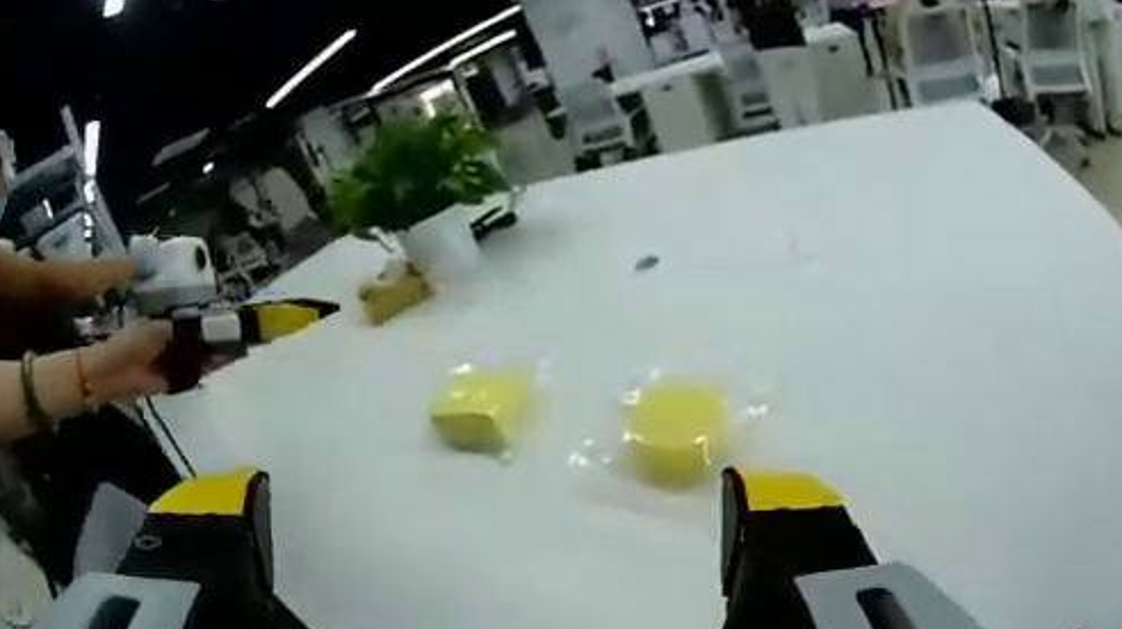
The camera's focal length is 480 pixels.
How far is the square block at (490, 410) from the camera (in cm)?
48.5
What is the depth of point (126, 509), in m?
0.337
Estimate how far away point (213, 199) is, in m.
5.052
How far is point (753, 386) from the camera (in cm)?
36.3
